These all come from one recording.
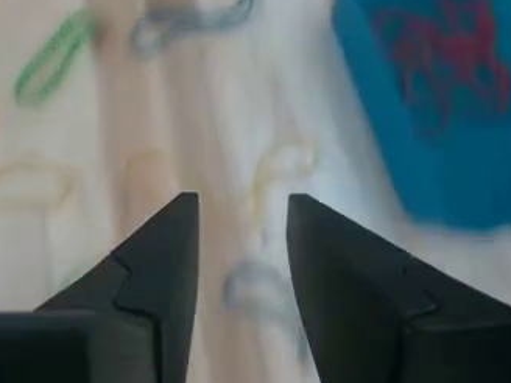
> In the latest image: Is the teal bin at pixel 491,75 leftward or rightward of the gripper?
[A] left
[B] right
[B]
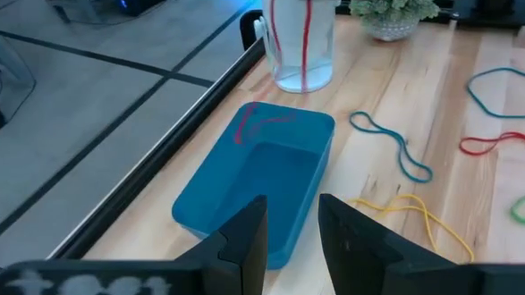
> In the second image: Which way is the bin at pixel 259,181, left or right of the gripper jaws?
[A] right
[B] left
[B]
